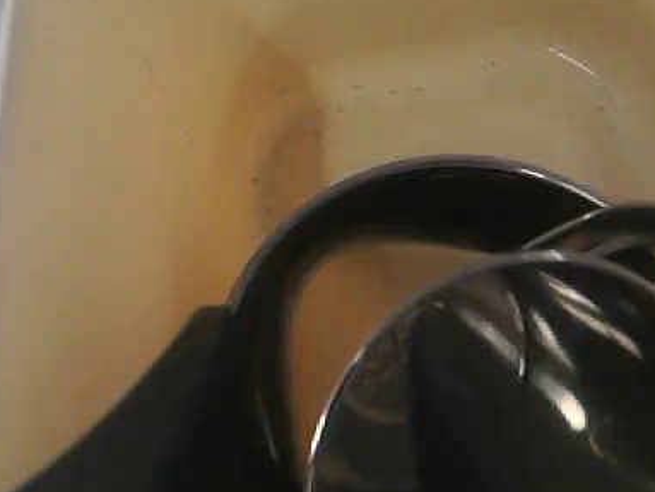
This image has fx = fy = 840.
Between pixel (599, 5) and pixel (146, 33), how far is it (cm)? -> ~15.5 centimeters
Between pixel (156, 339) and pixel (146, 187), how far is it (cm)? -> ~3.9 centimeters
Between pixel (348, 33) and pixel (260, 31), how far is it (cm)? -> ~3.4 centimeters
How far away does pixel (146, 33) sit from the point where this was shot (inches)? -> ~8.8 inches
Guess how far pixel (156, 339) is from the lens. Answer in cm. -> ~20.8 centimeters
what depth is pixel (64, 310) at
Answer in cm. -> ~16.6 centimeters
